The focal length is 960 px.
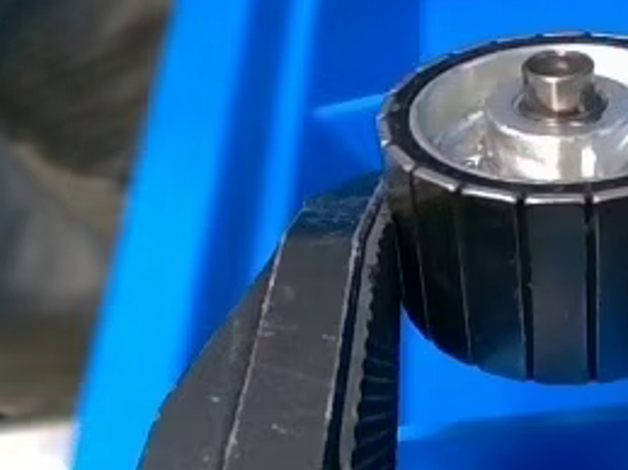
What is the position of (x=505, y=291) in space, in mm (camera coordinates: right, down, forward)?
(17, 5, 84)

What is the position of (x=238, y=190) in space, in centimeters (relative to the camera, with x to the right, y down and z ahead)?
(-1.0, -0.6, 12.6)

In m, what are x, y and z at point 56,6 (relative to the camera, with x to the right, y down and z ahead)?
(-0.161, -0.144, 0.608)

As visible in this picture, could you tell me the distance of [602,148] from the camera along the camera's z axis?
0.08 m

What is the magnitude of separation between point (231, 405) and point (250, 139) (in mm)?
67

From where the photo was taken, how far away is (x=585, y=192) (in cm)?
7.8

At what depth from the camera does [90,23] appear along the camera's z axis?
63.8 cm

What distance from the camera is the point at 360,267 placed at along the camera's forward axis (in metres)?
0.08

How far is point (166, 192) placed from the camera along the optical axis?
126 millimetres

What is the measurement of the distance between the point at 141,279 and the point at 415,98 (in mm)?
44

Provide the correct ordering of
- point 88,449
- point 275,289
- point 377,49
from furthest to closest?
point 377,49
point 88,449
point 275,289

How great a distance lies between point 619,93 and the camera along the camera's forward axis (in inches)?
3.54

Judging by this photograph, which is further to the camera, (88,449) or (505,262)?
(88,449)

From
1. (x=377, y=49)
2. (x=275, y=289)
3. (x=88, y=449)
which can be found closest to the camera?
(x=275, y=289)

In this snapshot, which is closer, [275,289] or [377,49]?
[275,289]

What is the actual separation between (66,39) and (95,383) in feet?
1.78

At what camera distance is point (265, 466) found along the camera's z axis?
0.208 feet

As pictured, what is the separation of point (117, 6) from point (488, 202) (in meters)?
0.61

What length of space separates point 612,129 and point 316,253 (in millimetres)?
29

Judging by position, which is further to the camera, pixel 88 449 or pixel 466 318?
pixel 88 449

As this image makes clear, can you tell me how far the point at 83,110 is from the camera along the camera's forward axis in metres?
0.67

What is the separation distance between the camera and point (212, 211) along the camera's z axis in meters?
0.12
